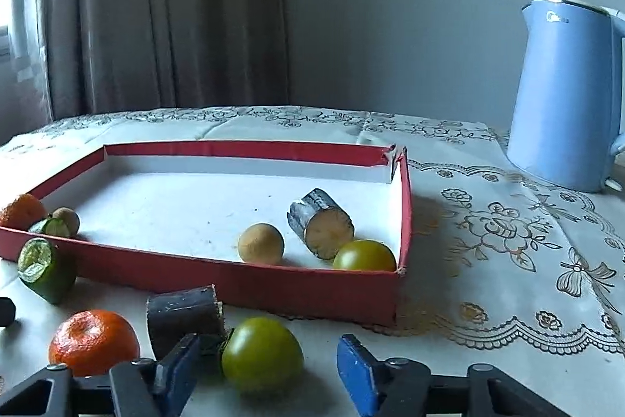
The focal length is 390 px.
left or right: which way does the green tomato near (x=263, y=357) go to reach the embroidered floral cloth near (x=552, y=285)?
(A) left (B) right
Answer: B
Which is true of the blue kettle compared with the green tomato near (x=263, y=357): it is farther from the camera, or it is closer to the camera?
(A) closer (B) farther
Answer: B
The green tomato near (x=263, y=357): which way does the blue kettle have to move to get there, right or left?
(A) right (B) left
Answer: B
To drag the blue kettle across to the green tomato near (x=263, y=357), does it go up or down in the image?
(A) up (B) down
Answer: B
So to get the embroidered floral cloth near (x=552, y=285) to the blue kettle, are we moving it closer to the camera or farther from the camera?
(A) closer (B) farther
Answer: B
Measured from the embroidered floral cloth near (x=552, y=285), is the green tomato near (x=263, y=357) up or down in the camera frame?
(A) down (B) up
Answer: A
